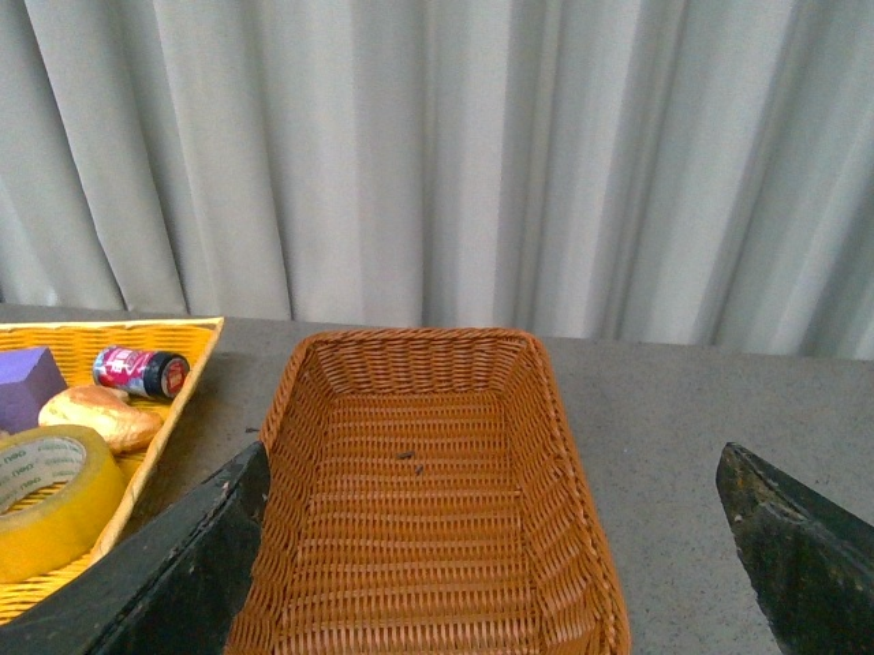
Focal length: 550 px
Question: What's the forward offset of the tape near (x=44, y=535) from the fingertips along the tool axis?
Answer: 17.0 cm

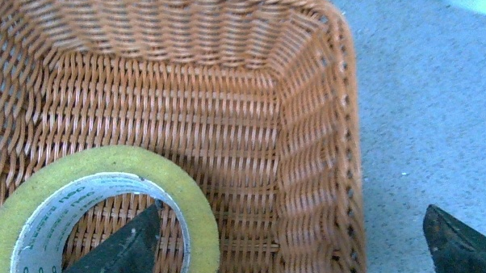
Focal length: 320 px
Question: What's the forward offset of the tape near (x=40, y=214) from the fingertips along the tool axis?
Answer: 3.9 cm

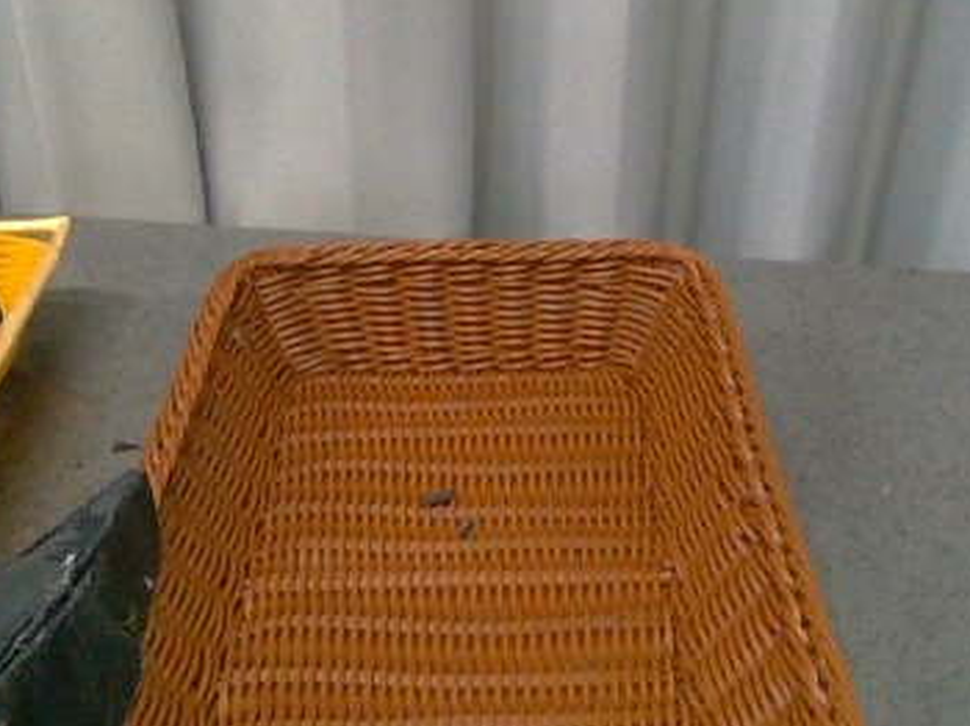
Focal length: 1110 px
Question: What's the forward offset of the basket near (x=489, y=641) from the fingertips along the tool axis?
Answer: 20.8 cm

